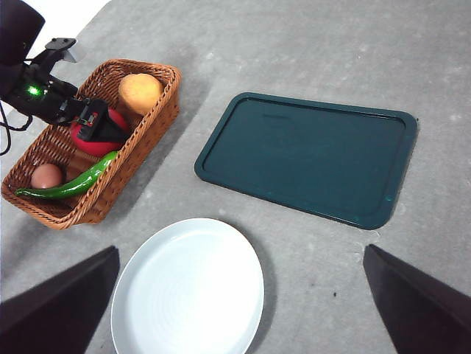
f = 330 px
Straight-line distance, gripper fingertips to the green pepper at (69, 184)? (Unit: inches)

~17.7 in

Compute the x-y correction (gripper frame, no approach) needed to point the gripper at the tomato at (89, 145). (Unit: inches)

8.9 in to the left, 2.6 in down

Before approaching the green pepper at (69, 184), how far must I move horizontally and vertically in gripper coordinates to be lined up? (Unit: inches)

10.0 in to the left, 4.6 in down

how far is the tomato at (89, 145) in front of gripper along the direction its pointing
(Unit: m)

~0.375 m

